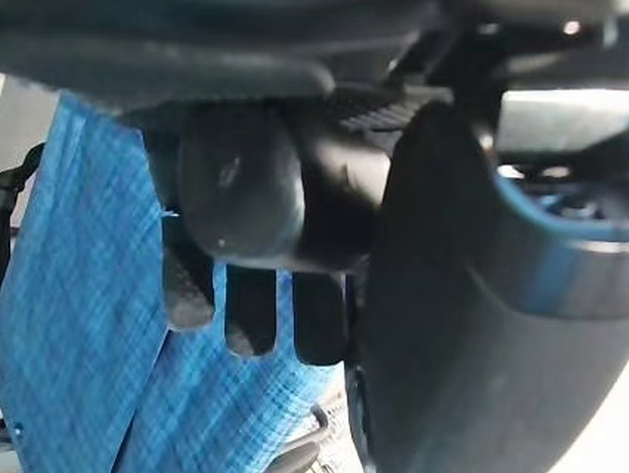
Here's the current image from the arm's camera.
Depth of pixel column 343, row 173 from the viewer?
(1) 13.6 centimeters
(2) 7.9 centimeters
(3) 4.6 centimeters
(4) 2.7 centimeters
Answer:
2
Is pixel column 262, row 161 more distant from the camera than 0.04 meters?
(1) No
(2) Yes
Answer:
2
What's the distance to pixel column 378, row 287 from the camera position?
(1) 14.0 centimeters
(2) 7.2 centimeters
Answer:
2
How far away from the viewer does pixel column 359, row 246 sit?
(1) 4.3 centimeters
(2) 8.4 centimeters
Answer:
2
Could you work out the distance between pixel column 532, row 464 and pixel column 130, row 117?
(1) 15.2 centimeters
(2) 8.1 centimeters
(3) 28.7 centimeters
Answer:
2
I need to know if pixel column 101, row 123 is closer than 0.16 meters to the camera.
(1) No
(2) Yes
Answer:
1
